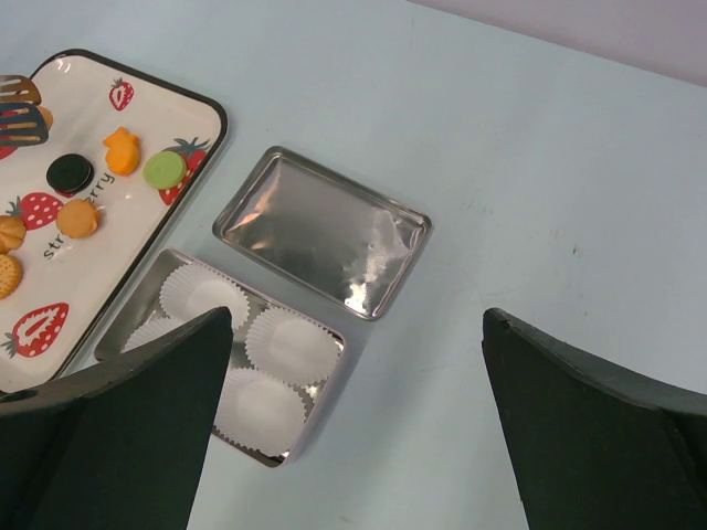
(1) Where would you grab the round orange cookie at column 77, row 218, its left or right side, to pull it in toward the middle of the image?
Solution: right
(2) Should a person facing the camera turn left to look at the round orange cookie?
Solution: no
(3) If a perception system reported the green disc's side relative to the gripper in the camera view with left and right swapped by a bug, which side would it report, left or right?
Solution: right
